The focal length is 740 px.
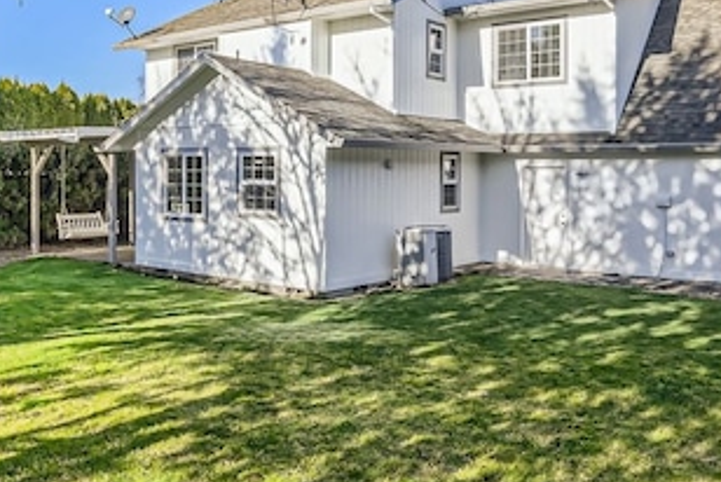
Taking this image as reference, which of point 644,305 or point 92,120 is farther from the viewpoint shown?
point 92,120

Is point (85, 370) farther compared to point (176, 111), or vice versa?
point (176, 111)

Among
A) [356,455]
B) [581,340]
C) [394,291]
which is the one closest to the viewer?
[356,455]

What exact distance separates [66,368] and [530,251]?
10028mm

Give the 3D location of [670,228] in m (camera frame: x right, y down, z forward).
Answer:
(5.69, -0.27, 13.71)

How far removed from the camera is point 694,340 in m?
9.21

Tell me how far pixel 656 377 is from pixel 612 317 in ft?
10.1

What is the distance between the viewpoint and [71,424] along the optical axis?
20.3 feet

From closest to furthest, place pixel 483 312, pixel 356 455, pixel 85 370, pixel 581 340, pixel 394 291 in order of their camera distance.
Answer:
1. pixel 356 455
2. pixel 85 370
3. pixel 581 340
4. pixel 483 312
5. pixel 394 291

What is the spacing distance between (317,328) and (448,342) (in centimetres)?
184

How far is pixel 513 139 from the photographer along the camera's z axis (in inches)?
600

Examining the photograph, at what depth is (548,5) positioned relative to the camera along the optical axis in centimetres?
1434

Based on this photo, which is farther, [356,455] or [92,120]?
[92,120]

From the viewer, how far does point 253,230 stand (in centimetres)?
1317

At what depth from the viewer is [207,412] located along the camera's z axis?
647cm

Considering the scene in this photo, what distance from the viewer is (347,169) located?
12369mm

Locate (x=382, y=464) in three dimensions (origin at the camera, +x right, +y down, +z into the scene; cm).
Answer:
(15, 156, 543)

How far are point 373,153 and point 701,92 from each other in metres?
6.45

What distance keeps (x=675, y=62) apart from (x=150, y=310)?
443 inches

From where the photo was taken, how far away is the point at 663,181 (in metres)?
13.7

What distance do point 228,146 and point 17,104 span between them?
9.80 metres

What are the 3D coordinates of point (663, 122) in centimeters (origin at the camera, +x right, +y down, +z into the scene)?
(565, -223, 1373)

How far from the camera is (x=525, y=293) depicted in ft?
40.7
